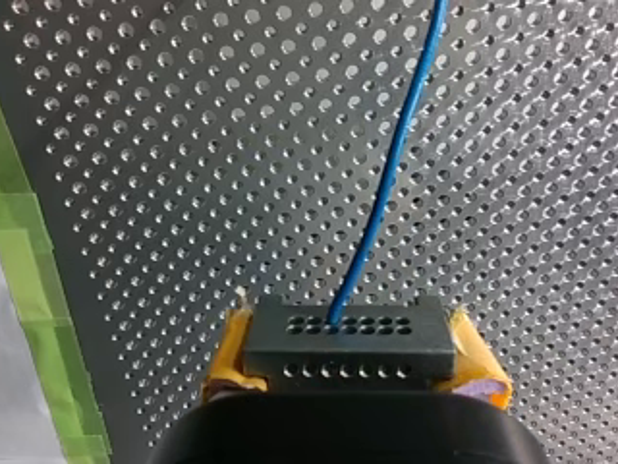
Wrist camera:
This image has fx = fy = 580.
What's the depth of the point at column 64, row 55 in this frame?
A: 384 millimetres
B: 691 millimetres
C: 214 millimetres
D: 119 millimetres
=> A
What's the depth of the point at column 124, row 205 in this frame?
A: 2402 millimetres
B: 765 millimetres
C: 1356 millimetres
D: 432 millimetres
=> D
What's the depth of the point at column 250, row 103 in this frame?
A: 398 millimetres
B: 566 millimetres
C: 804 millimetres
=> A
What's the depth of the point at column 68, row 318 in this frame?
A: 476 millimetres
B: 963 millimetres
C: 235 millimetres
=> A
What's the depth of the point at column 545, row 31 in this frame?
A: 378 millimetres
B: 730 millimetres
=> A
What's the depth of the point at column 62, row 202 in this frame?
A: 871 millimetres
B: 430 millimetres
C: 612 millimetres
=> B
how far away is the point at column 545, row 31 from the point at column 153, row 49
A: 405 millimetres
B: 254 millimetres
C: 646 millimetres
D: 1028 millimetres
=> B
